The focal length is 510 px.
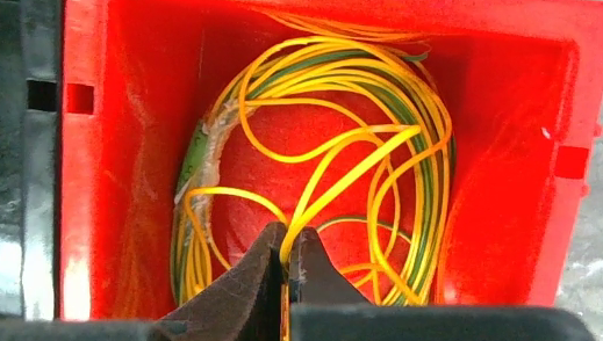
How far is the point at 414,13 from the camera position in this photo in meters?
0.108

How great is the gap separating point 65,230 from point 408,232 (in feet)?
0.394

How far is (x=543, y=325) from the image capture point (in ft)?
0.107

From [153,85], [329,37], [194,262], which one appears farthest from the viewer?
[194,262]

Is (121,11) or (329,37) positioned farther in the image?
(329,37)

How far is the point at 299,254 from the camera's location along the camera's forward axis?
0.115m

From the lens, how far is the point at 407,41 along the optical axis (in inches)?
6.22

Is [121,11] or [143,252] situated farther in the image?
[143,252]

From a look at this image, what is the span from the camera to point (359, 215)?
0.192 m

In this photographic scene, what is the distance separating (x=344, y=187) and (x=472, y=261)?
5.2 centimetres

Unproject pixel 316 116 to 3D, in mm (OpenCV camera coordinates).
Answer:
(6, -20, 185)

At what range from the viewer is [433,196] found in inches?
7.03

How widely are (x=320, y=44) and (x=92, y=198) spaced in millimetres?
90

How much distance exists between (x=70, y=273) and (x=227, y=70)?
8.9 centimetres

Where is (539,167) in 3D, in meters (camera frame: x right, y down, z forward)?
(0.056, -0.001, 0.116)

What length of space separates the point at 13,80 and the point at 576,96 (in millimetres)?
192

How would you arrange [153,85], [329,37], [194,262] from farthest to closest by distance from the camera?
[194,262], [329,37], [153,85]

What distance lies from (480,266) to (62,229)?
11.4 centimetres

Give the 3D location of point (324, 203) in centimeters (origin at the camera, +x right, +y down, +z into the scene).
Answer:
(0.8, 1.2, 17.7)

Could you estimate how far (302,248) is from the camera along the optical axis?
0.119 m

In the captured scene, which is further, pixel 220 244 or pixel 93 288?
pixel 220 244

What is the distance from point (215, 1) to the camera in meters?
0.113

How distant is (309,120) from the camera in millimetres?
185
